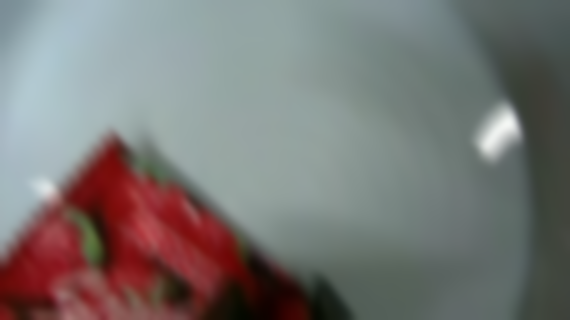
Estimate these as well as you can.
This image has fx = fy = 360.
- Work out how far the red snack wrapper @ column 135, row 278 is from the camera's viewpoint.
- 9.0 centimeters.
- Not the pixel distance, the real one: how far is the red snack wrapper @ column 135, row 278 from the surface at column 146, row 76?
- 5.3 centimeters.
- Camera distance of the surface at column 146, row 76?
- 9.5 centimeters.
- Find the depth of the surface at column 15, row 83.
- 9.1 centimeters.
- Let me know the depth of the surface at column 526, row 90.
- 9.8 centimeters.
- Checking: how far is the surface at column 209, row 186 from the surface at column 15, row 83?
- 5.6 centimeters.
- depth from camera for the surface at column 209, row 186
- 9.8 centimeters.
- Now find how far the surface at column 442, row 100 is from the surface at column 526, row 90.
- 2.1 centimeters.
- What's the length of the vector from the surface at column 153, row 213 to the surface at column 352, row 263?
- 5.6 centimeters.
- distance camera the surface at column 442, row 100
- 10.2 centimeters.
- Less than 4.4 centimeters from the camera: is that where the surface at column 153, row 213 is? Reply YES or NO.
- NO.
